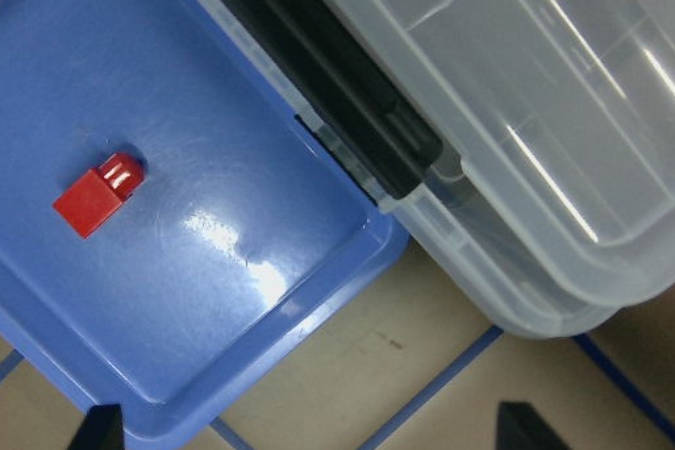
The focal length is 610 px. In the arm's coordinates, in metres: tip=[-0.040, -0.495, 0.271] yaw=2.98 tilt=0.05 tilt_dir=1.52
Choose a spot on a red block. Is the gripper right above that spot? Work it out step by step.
Red block: pixel (101, 190)
Going straight down, the gripper lands at: (280, 213)
Offset right in the image ≈ -0.116 m
Offset up in the image ≈ 0.023 m
Image right, in the arm's axes = (cos(yaw), sin(yaw)) = (cos(2.98), sin(2.98)) = (-0.987, 0.161)
Image up, in the arm's axes = (-sin(yaw), cos(yaw)) = (-0.161, -0.987)
Move = offset right × image right + offset up × image up = -0.116 × (-0.987, 0.161) + 0.023 × (-0.161, -0.987) = (0.111, -0.041) m
New position = tip + move = (-0.040, -0.495) + (0.111, -0.041) = (0.071, -0.536) m
Distance to move = √(0.111² + (-0.041)²) = 0.118 m
Lined up (within 0.02 m)? 0.118 ≥ 0.02, so no
